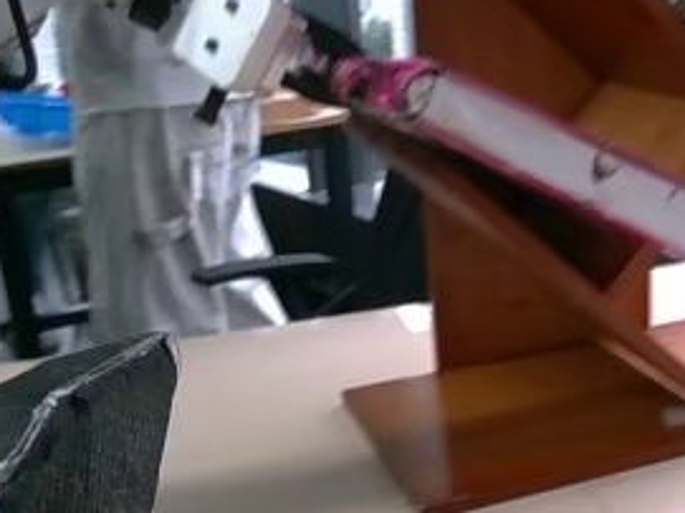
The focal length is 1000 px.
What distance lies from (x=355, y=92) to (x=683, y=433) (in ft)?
0.83

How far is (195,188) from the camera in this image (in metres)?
1.21

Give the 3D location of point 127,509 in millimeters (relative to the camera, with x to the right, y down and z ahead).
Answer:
(-19, 22, 89)

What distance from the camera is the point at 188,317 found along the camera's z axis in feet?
4.01

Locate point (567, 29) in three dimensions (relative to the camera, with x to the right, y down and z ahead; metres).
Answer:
(0.136, -0.137, 0.590)

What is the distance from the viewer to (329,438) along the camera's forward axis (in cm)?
58.8

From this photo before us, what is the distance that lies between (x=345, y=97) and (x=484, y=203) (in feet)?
0.32

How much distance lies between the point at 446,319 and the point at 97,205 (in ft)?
2.16

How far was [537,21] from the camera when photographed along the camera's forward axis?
24.24 inches

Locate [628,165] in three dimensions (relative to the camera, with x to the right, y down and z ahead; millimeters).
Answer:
(131, -41, 446)

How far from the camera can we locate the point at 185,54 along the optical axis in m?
0.46

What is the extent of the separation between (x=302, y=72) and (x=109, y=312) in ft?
2.67

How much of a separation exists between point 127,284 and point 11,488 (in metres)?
1.16

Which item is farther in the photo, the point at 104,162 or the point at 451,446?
the point at 104,162

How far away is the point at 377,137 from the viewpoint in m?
0.51

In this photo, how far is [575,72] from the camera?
63.4 centimetres

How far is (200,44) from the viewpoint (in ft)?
1.49

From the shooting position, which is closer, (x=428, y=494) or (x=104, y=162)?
(x=428, y=494)

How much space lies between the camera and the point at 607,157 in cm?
44.3

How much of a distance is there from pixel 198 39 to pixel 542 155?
0.534 ft
